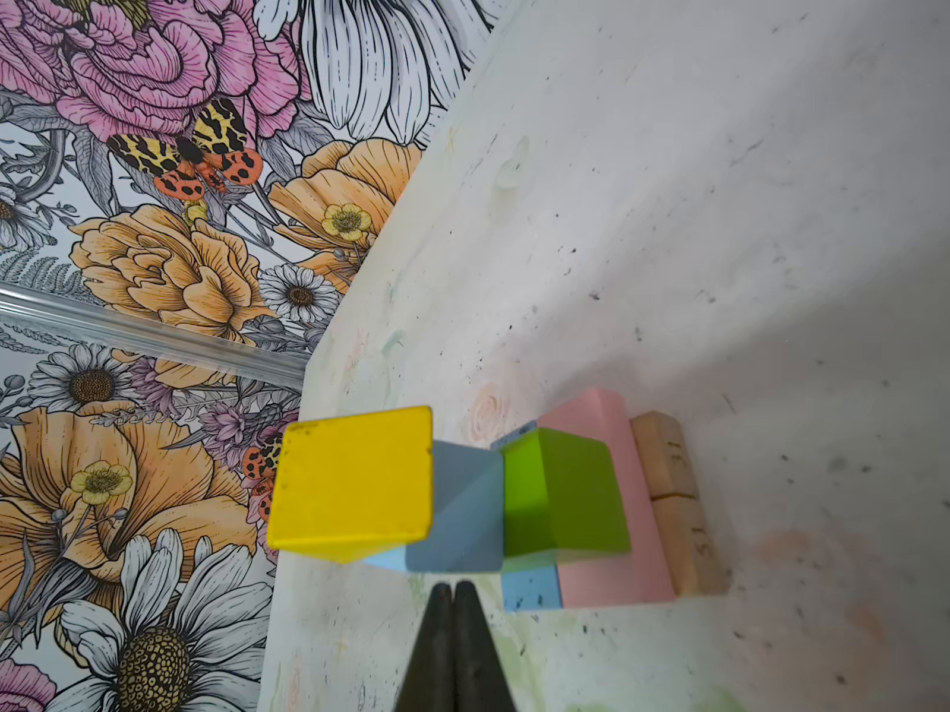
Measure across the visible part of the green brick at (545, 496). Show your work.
Real size: about 3.3 cm
Edges: (504, 503), (617, 485)
Apparent size = sqrt((617 - 504)^2 + (503 - 485)^2) = 114 px
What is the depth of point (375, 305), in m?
0.467
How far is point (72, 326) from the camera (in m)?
0.618
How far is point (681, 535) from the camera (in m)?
0.113
